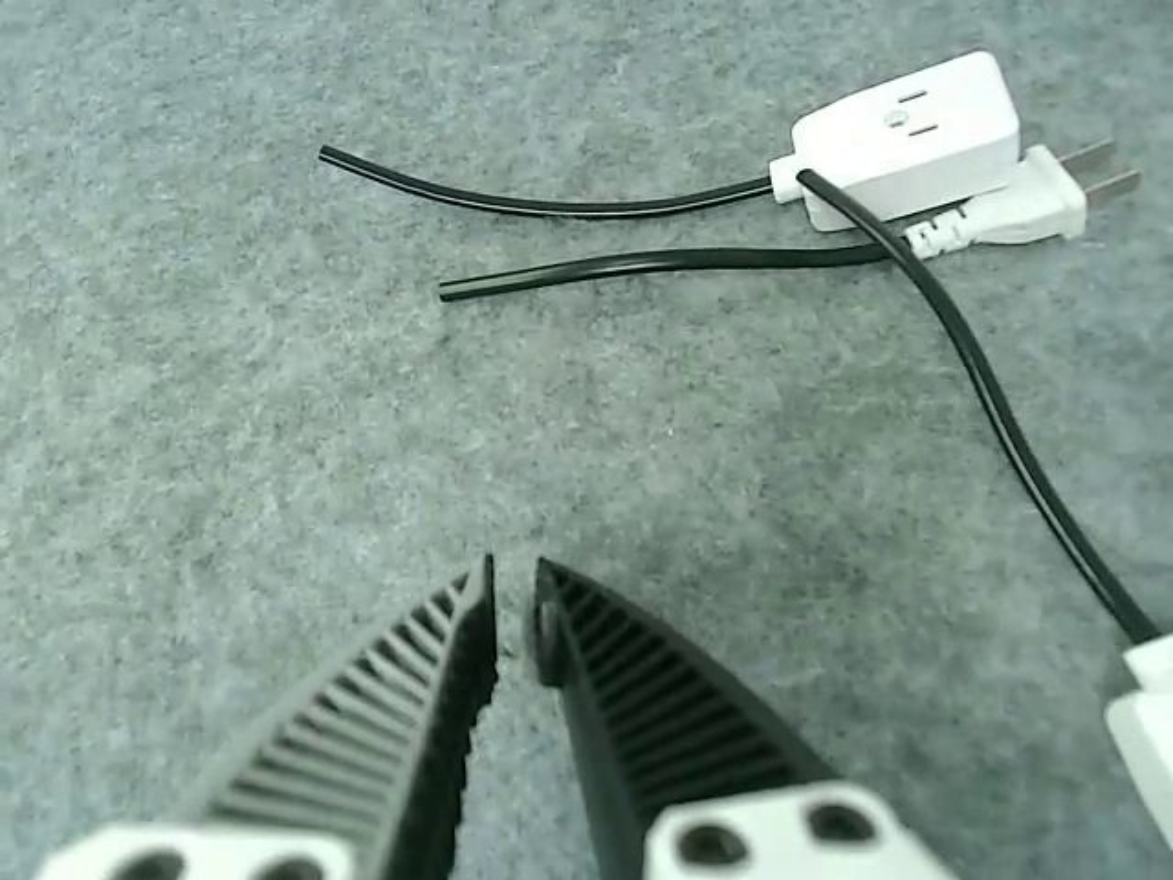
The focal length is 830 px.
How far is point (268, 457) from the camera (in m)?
0.219
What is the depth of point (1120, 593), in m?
0.172
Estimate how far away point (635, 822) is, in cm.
7.7
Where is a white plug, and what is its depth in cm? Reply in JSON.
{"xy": [919, 142], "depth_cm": 20.1}
